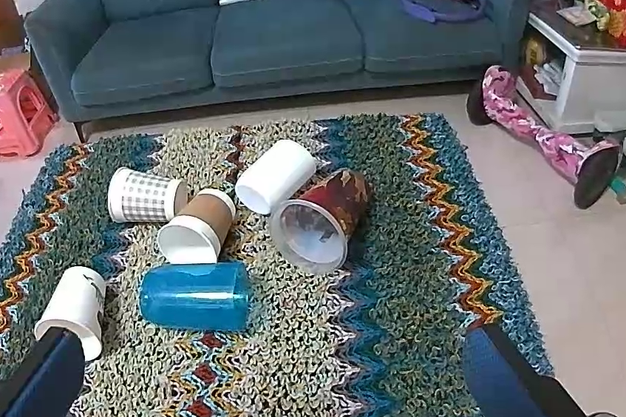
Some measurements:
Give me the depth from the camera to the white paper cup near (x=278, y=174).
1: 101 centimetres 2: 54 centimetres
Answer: 2
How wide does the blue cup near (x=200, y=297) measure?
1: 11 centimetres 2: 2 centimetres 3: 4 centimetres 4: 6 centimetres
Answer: 4
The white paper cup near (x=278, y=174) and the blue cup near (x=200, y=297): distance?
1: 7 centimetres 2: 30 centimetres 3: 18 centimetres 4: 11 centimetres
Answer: 3
